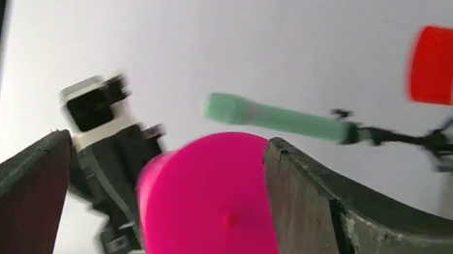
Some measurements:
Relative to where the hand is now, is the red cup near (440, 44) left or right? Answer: Pretty sure it's right.
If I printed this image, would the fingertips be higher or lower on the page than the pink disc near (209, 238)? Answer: The fingertips are higher in the image.
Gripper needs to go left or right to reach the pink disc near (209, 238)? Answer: Going by the photo, right.
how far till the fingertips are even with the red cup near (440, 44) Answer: Looks like 22.2 cm.
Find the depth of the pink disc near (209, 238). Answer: 15.8 cm.
